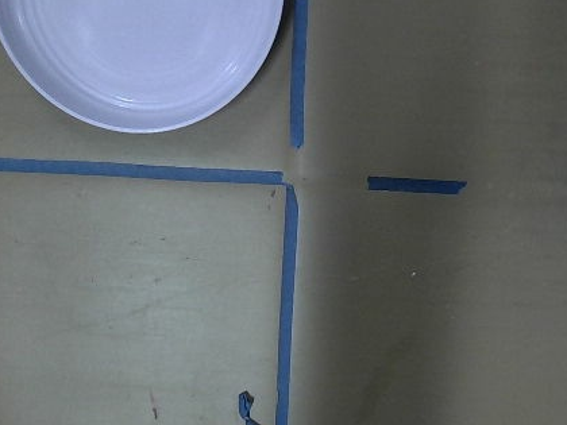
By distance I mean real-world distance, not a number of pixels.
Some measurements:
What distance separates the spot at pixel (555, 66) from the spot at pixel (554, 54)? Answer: Approximately 0.9 centimeters.
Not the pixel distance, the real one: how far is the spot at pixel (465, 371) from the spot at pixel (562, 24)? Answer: Approximately 27.2 centimeters.
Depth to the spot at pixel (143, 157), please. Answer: Approximately 47.3 centimeters.
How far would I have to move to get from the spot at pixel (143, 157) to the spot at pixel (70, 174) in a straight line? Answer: Approximately 5.7 centimeters.
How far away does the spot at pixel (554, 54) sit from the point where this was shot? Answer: Approximately 44.7 centimeters.
